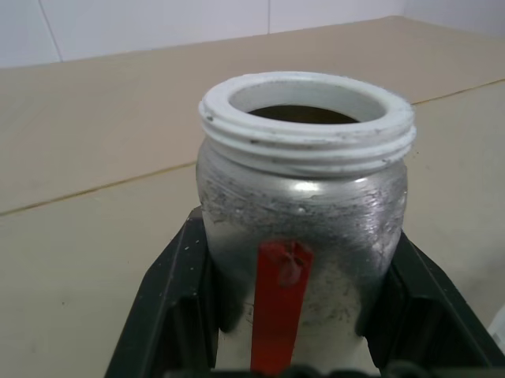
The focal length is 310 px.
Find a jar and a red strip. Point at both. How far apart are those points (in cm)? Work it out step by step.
Jar: at (301, 164), depth ~ 5.0 cm
Red strip: at (272, 299), depth ~ 5.9 cm
Difference across the image ~ 2.5 cm
Depth difference = 5.9 - 5.0 = 0.9 cm
Distance = sqrt(difference across the image**2 + depth difference**2) = sqrt(2.5**2 + 0.9**2) = 2.7 cm
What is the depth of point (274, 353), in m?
0.067
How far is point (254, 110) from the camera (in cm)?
6.8
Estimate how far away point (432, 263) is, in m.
0.067
